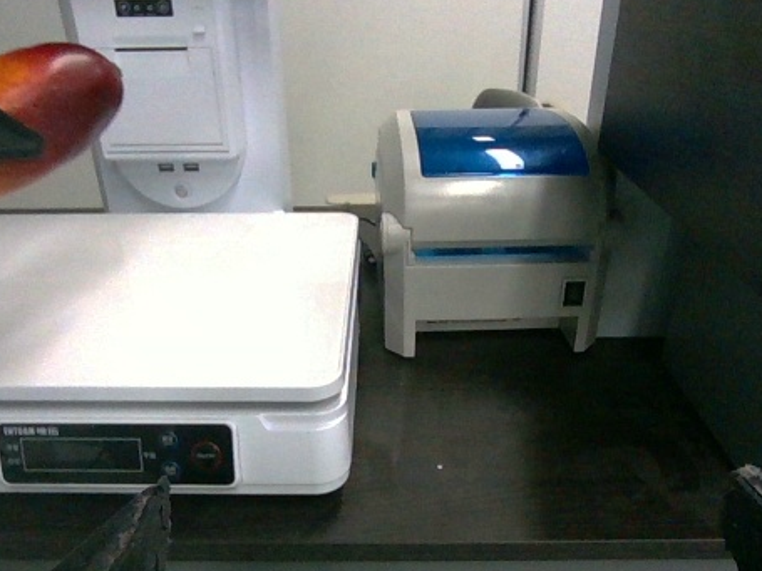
Input: Say whether the mango at (59, 89) is left of the gripper. (Y/N)
Output: Y
Input: Say whether the scale at (37, 352) is left of the gripper. (Y/N)
Output: Y
Input: Say whether the white-and-blue printer at (491, 193) is left of the gripper. (Y/N)
Output: N
Input: Please estimate how far the white-and-blue printer at (491, 193) lies ahead of the gripper tips along its pointing axis. Use cm. Reply in plain English.
Output: It's 40.6 centimetres.
